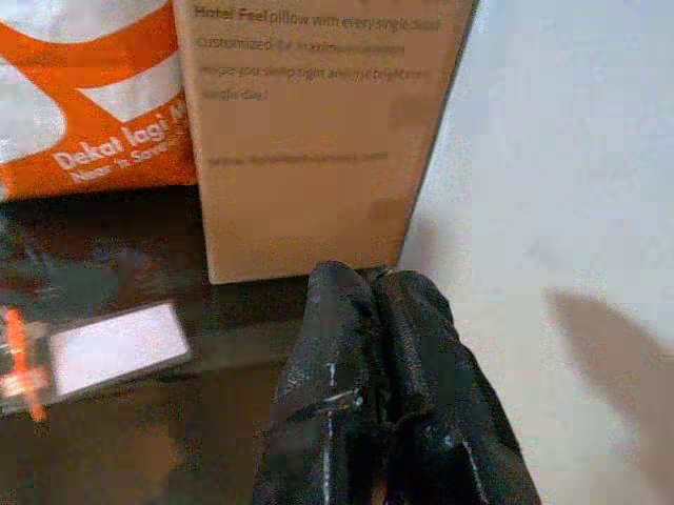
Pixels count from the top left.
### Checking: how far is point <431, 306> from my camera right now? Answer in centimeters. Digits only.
7.8

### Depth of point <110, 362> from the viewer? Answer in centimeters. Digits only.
30.3

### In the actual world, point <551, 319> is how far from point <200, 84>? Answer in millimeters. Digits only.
237

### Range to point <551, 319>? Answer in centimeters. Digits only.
22.8

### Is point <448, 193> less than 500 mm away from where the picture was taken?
yes

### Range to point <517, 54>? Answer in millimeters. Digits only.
233

